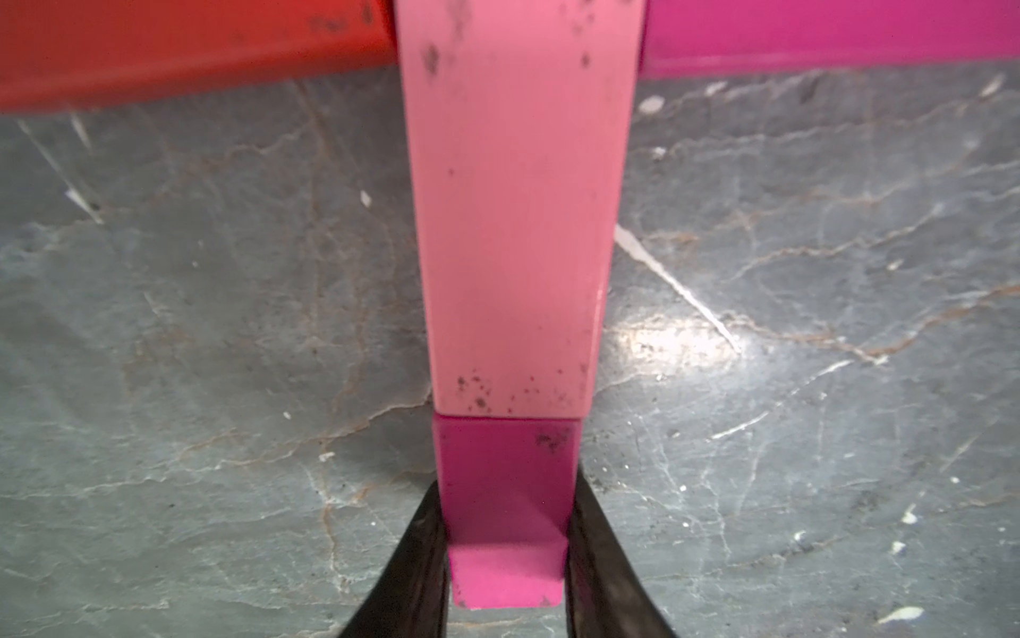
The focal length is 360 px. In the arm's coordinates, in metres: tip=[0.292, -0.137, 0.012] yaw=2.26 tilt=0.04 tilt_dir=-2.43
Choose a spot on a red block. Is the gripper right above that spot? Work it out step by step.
Red block: at (187, 44)
Going straight down, the gripper lands at: (509, 506)
Gap right in the image ≈ -0.038 m
Gap up in the image ≈ 0.095 m
Image right, in the arm's axes = (cos(yaw), sin(yaw)) = (cos(2.26), sin(2.26)) = (-0.636, 0.772)
Image up, in the arm's axes = (-sin(yaw), cos(yaw)) = (-0.772, -0.636)
Move = gap right × image right + gap up × image up = -0.038 × (-0.636, 0.772) + 0.095 × (-0.772, -0.636) = (-0.049, -0.090) m
New position = tip + move = (0.292, -0.137) + (-0.049, -0.090) = (0.243, -0.227) m
Distance to move = √((-0.049)² + (-0.090)²) = 0.102 m
Lined up (within 0.02 m)? 0.102 ≥ 0.02, so no
